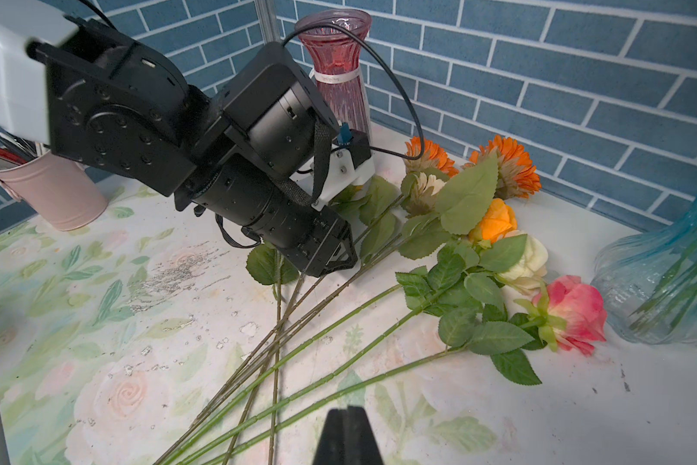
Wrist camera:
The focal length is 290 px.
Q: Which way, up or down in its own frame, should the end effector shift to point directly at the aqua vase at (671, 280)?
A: Down.
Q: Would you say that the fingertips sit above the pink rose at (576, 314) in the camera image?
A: No.
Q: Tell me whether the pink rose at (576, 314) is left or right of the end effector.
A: Right.
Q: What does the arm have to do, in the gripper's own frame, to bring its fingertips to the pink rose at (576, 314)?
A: Right by 23.9 cm, down by 9.7 cm, forward by 18.0 cm.
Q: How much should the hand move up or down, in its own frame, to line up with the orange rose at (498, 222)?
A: Down by 4.6 cm.
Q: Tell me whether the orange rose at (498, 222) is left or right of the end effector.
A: Right.
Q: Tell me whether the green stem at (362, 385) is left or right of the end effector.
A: Right.
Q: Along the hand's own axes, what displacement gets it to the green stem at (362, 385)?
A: Right by 2.3 cm, down by 17.1 cm, forward by 16.1 cm.
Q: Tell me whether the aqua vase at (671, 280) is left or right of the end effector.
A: Right.
